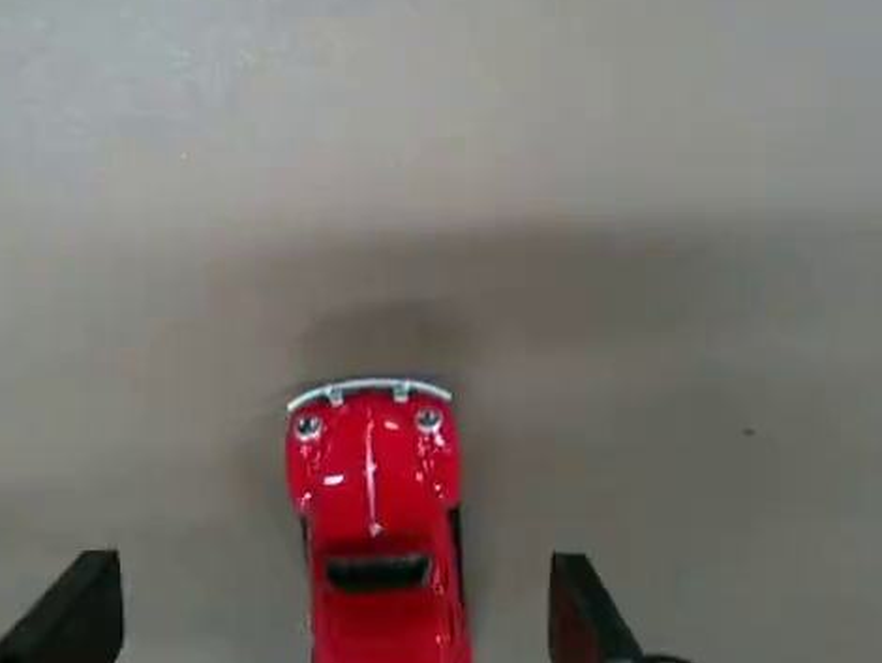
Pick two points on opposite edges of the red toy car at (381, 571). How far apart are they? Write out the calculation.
Physical size ≈ 3.8 cm
Edges: (310, 576), (460, 566)
Size in the image = √((460 - 310)² + (576 - 566)²) = 150 px
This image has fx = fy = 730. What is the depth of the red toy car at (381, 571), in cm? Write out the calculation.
Depth = focal length · physical size / size in the image = 730 · 3.8 / 150 = 18.5 cm
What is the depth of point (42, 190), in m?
0.192
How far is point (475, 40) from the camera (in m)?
0.181
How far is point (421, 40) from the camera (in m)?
0.181
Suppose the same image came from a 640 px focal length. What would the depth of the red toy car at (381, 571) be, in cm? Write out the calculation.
Depth = focal length · physical size / size in the image = 640 · 3.8 / 150 = 16.2 cm
